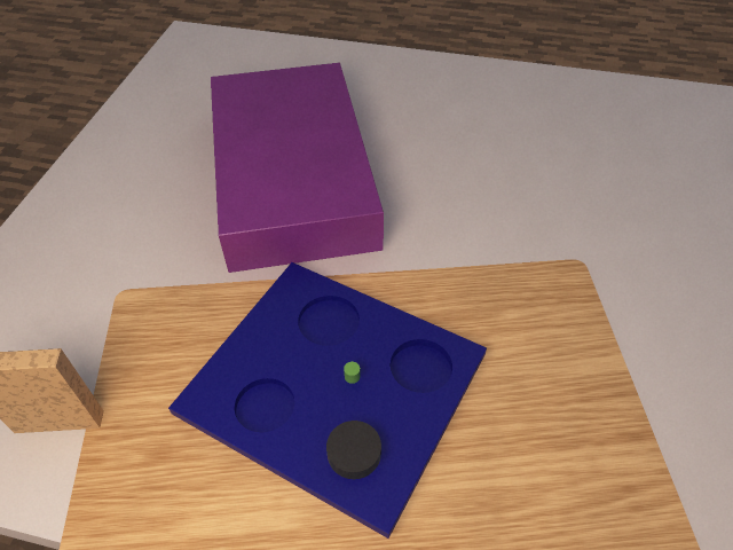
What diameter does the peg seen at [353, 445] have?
approx. 1.5 inches
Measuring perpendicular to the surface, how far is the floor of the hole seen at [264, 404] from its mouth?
approx. 0.3 inches
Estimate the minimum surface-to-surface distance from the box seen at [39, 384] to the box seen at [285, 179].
approx. 6.4 inches
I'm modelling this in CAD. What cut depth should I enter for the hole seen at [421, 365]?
approx. 0.4 inches
